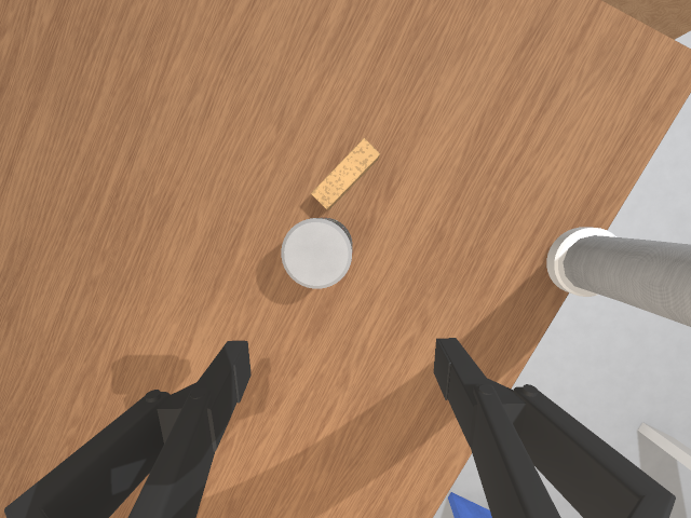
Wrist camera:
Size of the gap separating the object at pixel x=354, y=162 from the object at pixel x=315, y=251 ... 0.010 m
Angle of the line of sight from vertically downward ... 7 degrees
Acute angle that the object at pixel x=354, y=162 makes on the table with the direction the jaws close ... 45 degrees
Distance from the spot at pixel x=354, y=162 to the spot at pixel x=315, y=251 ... 0.128 m
